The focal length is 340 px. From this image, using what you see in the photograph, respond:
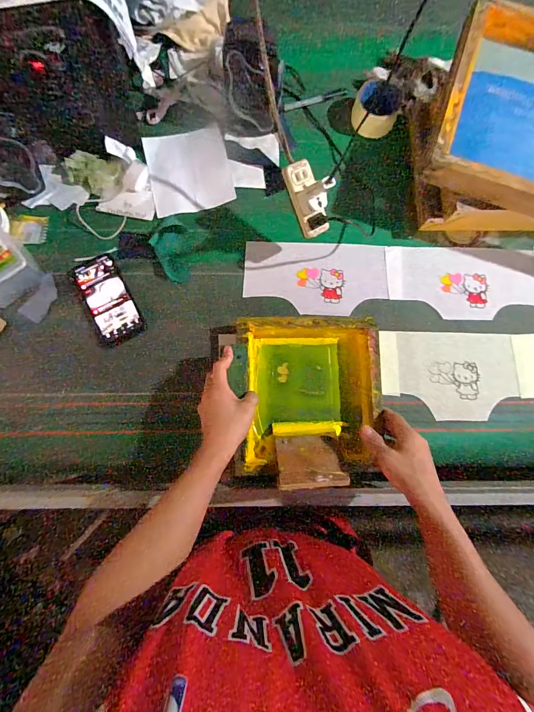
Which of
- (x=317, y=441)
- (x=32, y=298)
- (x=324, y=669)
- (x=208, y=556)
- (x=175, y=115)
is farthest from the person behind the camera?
(x=175, y=115)

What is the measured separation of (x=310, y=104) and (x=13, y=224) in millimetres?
601

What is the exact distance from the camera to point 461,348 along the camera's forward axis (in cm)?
59.5

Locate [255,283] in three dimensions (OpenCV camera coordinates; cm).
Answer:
(-2.2, -13.2, 61.6)

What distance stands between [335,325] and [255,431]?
0.724 feet

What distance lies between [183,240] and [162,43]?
40.8cm

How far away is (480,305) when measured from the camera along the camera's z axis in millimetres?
612

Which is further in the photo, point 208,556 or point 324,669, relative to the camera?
point 208,556

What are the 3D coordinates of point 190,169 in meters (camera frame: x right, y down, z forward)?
(-0.145, -0.353, 0.646)

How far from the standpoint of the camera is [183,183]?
25.33 inches

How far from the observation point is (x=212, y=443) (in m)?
0.480

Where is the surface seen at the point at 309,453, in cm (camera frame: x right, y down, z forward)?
(6.6, 15.0, 52.4)

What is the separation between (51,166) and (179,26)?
0.385m

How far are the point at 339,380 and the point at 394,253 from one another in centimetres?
25.4

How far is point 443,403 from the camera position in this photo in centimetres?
58.6

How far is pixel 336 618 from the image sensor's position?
31.8 centimetres

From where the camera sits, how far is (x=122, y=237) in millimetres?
620

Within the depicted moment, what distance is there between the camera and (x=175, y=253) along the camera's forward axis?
2.037 feet

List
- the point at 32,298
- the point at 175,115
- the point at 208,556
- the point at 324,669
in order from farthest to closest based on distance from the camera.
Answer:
the point at 175,115
the point at 32,298
the point at 208,556
the point at 324,669

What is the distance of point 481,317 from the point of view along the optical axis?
0.611 metres

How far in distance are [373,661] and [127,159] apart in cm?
77.8

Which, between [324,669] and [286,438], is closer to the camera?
[324,669]

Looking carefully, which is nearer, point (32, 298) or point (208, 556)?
point (208, 556)
